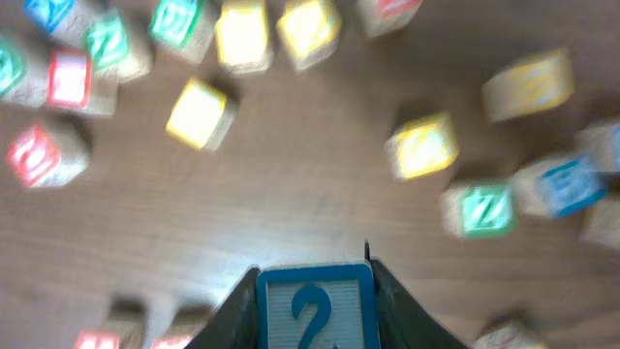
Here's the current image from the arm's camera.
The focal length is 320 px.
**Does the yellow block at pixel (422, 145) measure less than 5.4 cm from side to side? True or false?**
True

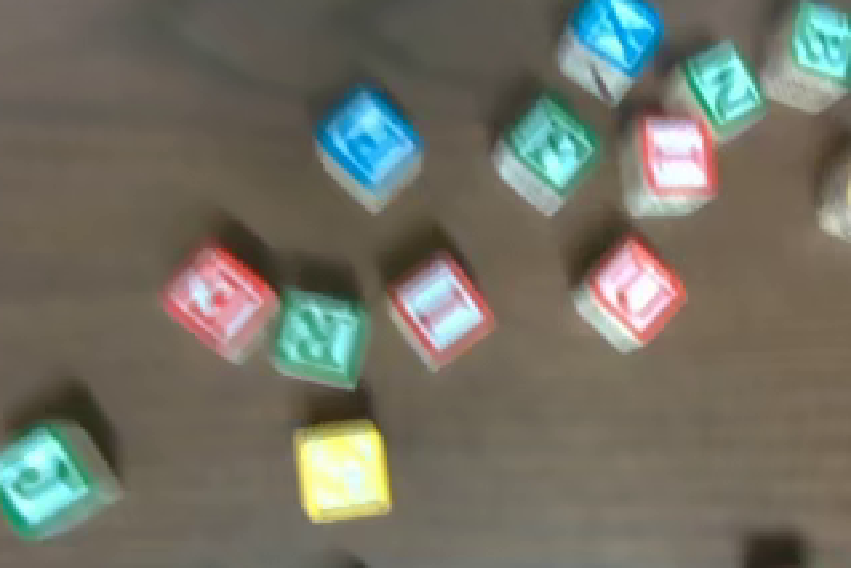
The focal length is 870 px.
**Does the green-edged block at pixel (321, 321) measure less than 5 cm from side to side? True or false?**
True

